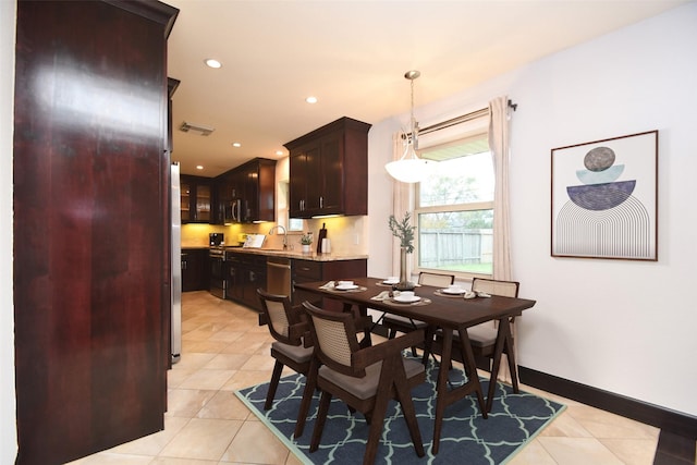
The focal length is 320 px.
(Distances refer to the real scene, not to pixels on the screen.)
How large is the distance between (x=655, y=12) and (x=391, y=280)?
2.54 m

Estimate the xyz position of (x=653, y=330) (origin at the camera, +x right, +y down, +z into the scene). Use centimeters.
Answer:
(197, 63, 208)

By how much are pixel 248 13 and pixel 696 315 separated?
3.34m

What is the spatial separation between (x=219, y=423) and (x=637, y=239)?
3.00 m

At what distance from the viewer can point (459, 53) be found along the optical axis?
8.30 feet

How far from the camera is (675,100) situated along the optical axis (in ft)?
6.66

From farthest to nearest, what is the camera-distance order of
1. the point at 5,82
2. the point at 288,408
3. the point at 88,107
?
the point at 288,408 > the point at 88,107 > the point at 5,82

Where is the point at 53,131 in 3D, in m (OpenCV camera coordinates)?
(-1.51, -0.52, 1.65)

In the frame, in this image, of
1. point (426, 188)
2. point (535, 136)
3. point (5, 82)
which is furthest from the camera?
point (426, 188)

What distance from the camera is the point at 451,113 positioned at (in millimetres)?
3275

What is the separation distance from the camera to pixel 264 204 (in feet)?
19.7

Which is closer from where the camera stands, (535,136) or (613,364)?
(613,364)

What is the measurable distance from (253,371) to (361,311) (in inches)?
43.2

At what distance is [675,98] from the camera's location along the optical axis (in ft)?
6.66

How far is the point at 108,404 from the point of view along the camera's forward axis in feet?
5.91

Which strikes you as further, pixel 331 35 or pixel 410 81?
pixel 410 81

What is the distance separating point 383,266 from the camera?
13.2 ft

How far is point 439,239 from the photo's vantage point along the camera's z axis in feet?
11.6

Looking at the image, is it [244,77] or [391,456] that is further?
[244,77]

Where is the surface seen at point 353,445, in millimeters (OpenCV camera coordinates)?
(28, 1216, 1831)

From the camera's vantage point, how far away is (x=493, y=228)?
284 centimetres

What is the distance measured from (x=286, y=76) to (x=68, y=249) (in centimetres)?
213

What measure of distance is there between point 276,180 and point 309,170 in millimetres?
1780
